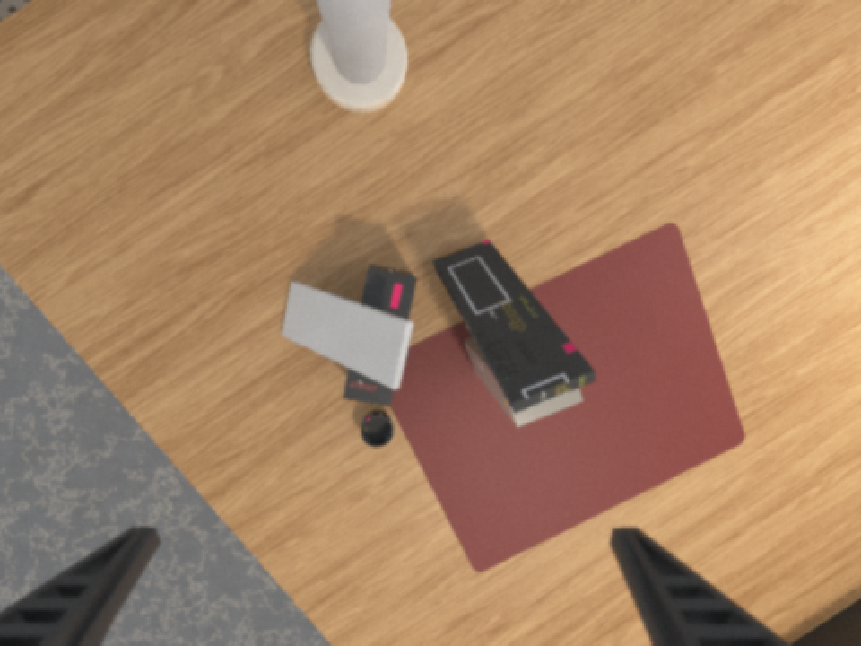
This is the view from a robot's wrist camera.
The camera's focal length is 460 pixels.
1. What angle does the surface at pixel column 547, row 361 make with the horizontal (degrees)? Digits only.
61
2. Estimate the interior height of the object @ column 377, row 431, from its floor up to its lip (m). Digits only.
0.016
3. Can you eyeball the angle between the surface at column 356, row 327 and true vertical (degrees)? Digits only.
44
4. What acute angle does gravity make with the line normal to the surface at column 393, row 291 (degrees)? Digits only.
0
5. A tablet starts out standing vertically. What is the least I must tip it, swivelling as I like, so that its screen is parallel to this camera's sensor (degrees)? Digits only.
77
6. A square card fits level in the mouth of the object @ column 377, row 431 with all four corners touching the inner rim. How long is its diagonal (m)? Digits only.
0.033
